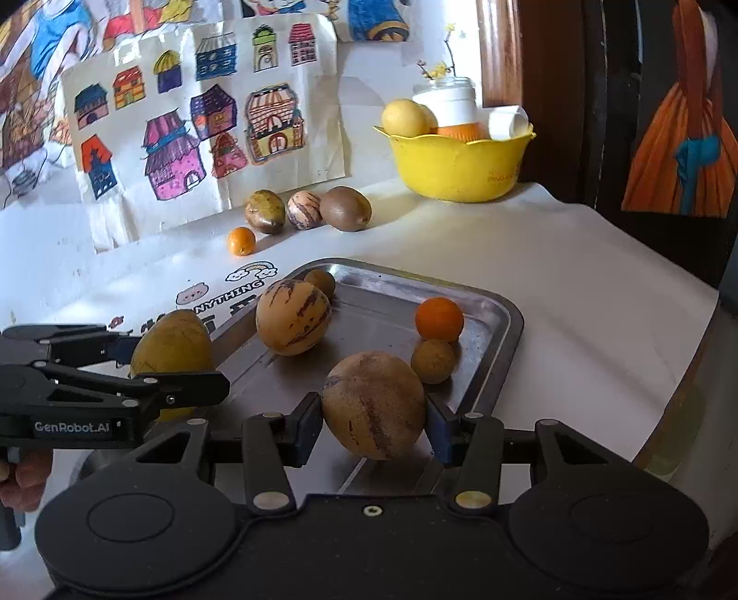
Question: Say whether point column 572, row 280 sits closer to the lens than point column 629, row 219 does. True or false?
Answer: true

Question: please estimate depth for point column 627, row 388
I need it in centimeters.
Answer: 17.6 cm, roughly.

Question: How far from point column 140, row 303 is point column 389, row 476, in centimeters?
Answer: It's about 32.7 cm.

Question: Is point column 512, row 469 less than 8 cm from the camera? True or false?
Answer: false

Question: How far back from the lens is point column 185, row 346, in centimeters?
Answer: Maybe 17.4 cm.

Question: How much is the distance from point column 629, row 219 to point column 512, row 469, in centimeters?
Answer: Close to 76.6 cm.

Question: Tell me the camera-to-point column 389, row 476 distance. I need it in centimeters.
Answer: The camera is 16.2 cm from point column 389, row 476.

